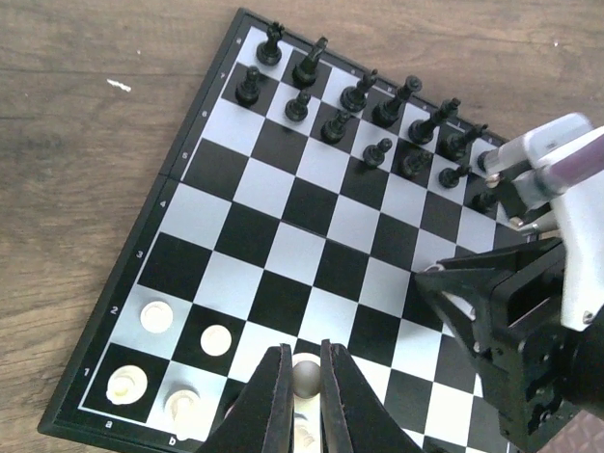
Distance of pixel (128, 159) from the lens?
235 millimeters.
Looking at this photo, what's the depth of pixel (28, 439)?
185 millimeters.
Which is farther out, pixel (151, 319) or pixel (436, 371)?
Pixel (436, 371).
In terms of depth, which comes first from the camera: pixel (279, 56) or pixel (184, 418)?
Pixel (184, 418).
I'd like the distance from the camera to pixel (176, 402).
190 millimeters.
Measure pixel (279, 56) to pixel (28, 439), straight line.
264 millimeters.
